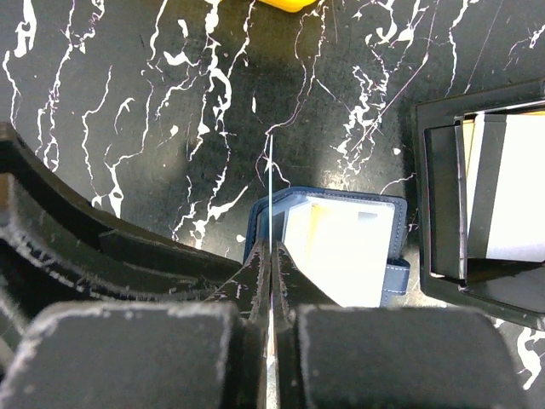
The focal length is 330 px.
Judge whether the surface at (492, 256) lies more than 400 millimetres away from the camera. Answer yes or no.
no

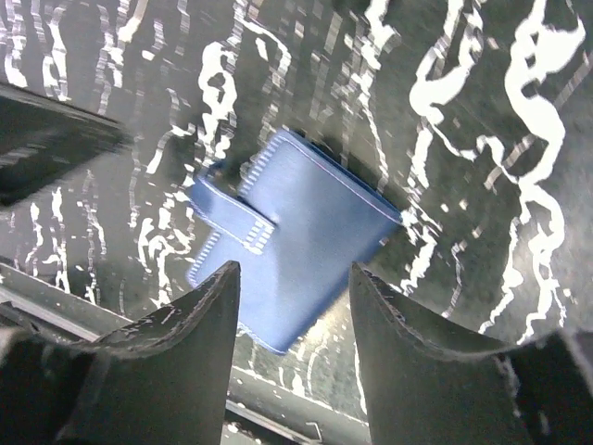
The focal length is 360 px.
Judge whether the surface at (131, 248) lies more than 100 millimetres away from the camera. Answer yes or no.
yes

